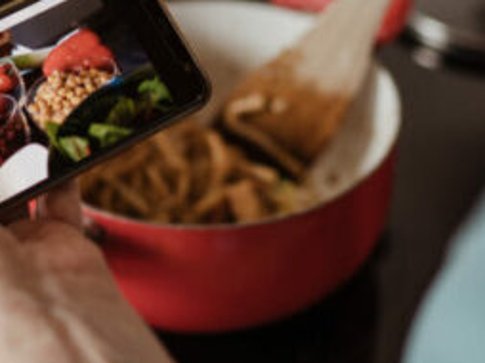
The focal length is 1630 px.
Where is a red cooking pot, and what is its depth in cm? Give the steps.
Location: (275, 243)
Edge pixels: (199, 331), (310, 18)
Size in pixels = √((310 − 199)² + (331 − 18)²) = 332 px
True size ≈ 17.0 cm
Distance = focal length × true size / size in pixels = 1630 × 17.0 / 332 = 83.5 cm
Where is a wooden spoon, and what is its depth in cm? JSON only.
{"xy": [356, 16], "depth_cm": 91.8}
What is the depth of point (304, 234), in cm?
81.6
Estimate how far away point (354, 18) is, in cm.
91.8
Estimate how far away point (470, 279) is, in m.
0.56
